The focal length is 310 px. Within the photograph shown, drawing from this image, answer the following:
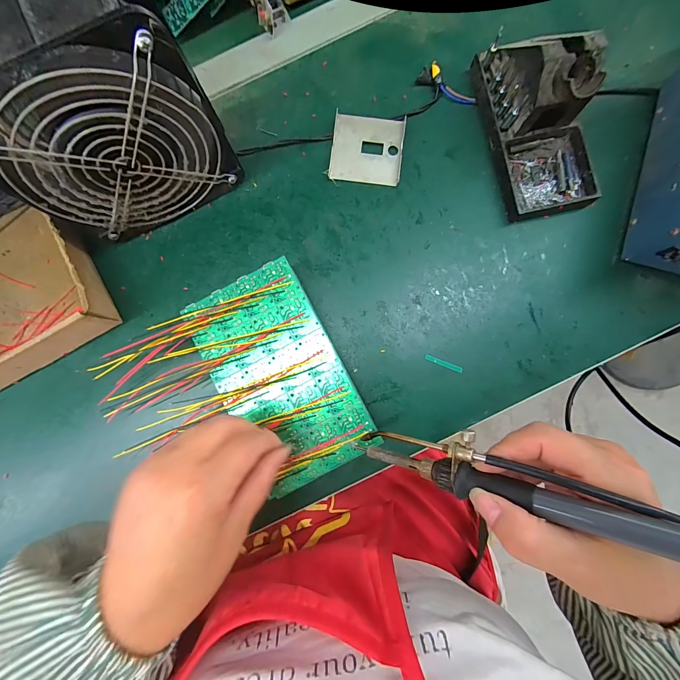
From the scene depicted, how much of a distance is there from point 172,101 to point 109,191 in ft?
0.298

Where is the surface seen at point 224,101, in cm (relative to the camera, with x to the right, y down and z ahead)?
(-11.8, -24.4, 31.3)

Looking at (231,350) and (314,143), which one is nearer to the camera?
(231,350)

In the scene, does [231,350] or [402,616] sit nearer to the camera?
[402,616]

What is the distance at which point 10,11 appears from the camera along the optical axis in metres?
0.159

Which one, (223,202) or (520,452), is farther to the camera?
(223,202)

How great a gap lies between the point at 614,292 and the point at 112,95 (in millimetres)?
421

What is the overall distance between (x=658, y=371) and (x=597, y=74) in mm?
1251

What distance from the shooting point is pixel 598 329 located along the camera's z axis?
28.7cm

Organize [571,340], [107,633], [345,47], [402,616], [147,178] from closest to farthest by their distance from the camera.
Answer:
[107,633], [402,616], [147,178], [571,340], [345,47]

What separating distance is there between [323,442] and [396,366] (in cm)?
9.5

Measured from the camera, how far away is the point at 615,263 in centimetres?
28.9

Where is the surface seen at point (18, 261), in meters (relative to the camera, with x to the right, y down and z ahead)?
(-0.321, -0.078, 0.306)

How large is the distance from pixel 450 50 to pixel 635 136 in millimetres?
203

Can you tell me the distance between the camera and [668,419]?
1.051 meters

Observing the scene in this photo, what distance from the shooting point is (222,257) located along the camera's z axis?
0.302 m

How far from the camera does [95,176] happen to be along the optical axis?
226mm

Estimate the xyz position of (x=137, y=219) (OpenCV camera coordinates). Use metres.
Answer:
(-0.184, -0.109, 0.280)

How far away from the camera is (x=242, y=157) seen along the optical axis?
12.10 inches

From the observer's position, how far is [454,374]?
282 mm

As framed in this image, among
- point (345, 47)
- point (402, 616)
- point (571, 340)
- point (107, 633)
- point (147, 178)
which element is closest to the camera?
point (107, 633)

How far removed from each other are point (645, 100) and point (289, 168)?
0.359m

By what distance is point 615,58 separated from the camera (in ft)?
1.029
